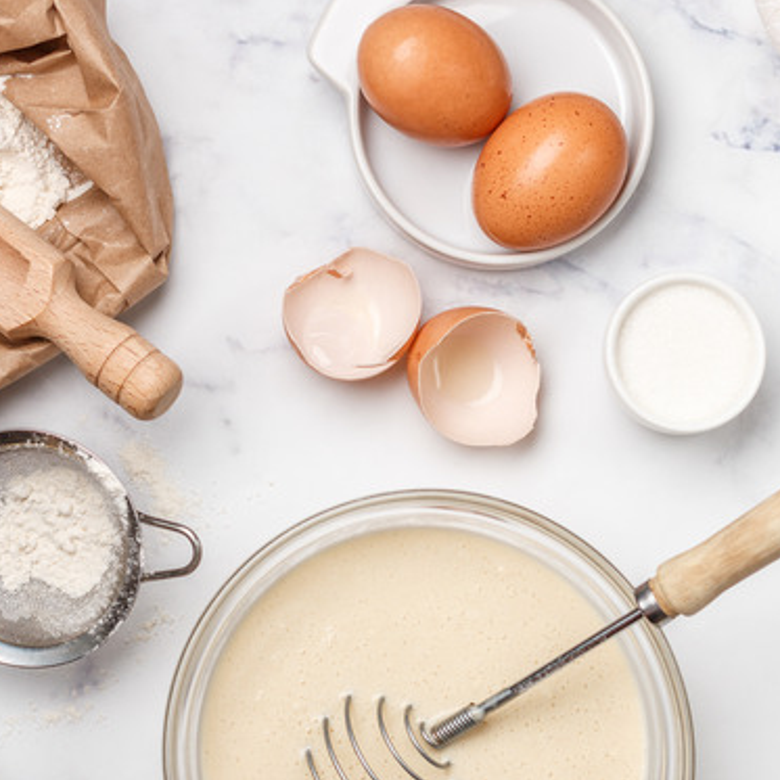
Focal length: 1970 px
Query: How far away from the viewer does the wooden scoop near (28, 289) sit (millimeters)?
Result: 717
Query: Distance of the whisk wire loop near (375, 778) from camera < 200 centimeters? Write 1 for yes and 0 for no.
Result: 1
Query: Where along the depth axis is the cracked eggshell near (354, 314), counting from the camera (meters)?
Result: 0.761
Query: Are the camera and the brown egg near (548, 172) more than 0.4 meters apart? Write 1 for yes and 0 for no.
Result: 1
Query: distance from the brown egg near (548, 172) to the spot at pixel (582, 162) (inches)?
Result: 0.5
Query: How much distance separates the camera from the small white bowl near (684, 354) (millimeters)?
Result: 752
